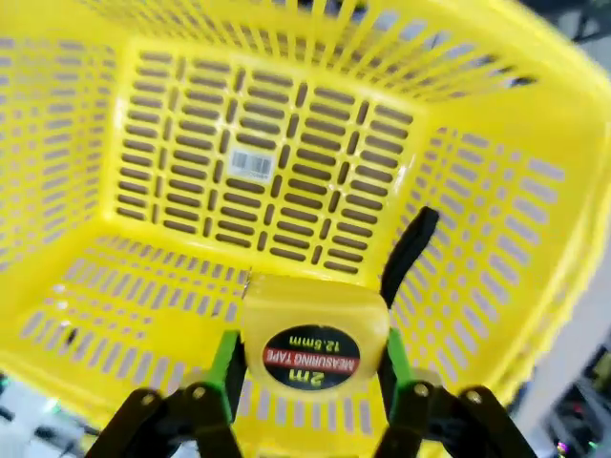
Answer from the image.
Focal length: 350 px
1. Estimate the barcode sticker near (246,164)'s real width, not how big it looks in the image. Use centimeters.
2.0
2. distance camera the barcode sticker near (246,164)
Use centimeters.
27.2
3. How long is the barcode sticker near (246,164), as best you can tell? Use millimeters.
36
